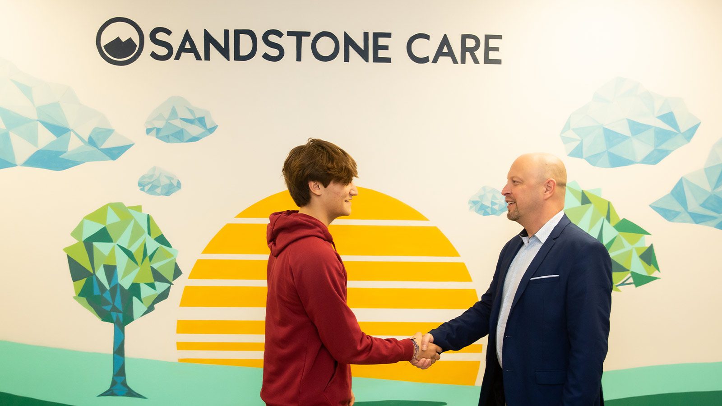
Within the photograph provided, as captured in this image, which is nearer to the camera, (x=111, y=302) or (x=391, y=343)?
(x=391, y=343)

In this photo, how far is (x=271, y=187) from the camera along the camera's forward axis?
2.90 meters

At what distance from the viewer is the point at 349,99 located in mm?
2883

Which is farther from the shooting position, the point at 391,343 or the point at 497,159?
the point at 497,159

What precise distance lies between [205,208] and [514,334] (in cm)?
175

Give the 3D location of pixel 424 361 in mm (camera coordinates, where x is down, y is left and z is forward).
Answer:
(753, -301, 2473)

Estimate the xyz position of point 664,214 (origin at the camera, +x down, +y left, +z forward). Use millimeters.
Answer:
(68, -1728, 2969)

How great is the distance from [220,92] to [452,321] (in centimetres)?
174

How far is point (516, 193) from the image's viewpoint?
2.20 meters

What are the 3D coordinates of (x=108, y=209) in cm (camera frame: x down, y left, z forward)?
(3, 140, 288)

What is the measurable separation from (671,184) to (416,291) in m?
1.57

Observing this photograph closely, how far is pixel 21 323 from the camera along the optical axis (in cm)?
293

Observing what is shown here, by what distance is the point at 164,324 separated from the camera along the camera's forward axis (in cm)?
290

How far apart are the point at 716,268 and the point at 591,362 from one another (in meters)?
1.65

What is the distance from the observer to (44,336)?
2.92m

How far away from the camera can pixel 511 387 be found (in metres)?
2.09

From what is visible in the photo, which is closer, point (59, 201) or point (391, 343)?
point (391, 343)

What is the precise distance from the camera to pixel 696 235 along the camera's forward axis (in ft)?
9.80

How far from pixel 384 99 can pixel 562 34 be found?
105 centimetres

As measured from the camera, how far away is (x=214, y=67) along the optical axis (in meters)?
2.85

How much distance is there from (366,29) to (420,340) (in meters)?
1.67
